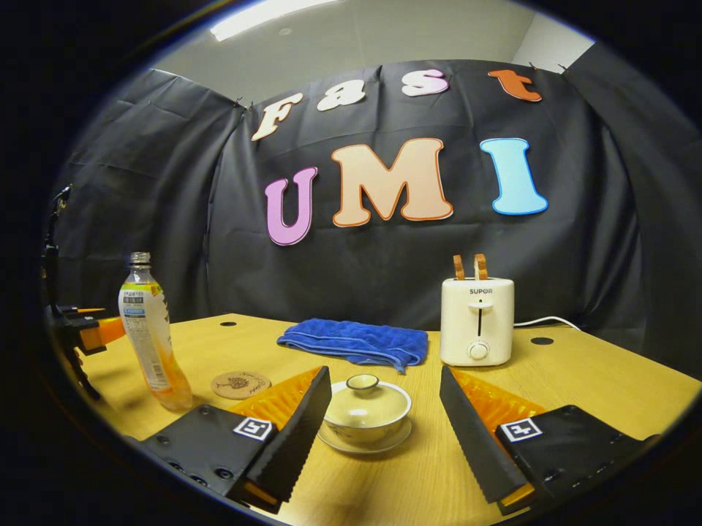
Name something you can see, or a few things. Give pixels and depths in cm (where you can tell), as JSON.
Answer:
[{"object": "white toaster", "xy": [475, 321], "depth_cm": 32.9}, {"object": "wooden table", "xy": [582, 372]}, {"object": "bottle", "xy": [149, 334]}, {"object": "folded blue cloth", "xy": [357, 342], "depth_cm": 45.5}, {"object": "cream teacup", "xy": [365, 413], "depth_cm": 15.4}, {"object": "round coaster", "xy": [240, 384], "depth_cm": 28.6}]

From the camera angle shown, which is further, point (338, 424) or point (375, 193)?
point (375, 193)

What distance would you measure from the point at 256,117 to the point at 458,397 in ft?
4.92

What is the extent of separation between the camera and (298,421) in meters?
0.08

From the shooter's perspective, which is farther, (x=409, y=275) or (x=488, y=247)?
(x=409, y=275)

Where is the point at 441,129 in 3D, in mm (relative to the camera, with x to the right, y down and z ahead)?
(283, -523, 637)

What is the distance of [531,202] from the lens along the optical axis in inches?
19.68

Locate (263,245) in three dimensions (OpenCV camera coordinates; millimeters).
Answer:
(-348, -80, 883)

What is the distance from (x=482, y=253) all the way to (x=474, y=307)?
0.33 meters

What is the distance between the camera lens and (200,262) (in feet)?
3.26

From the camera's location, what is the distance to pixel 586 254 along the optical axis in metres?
0.39

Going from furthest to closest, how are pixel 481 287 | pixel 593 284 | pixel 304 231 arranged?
pixel 304 231 → pixel 593 284 → pixel 481 287

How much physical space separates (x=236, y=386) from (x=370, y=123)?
94.5cm

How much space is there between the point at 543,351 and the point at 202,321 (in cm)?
103.5

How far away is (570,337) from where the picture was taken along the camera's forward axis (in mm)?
341

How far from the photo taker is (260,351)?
1.541 ft

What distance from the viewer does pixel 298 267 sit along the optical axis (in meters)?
0.82

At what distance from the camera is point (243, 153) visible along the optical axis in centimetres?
97.9
